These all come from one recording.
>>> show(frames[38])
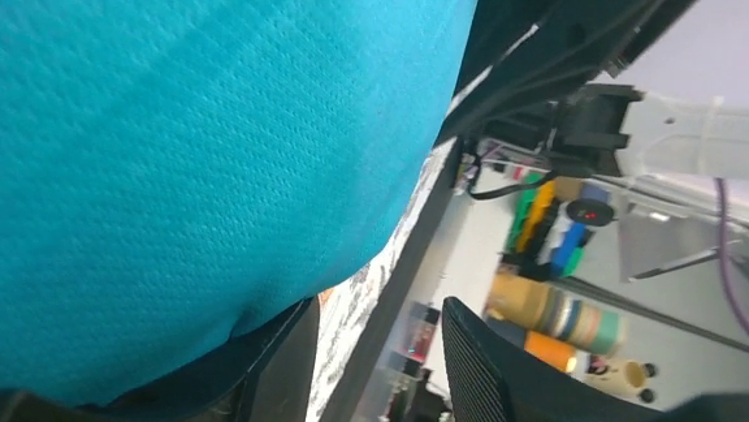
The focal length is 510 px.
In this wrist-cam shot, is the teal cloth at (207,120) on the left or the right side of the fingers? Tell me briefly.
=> My answer: left.
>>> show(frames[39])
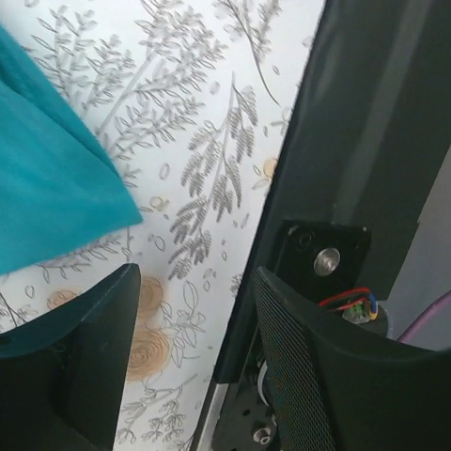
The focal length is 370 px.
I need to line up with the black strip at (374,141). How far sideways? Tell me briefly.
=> Maybe 4.2 inches right.
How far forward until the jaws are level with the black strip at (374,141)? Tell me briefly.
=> Around 4.0 inches forward.
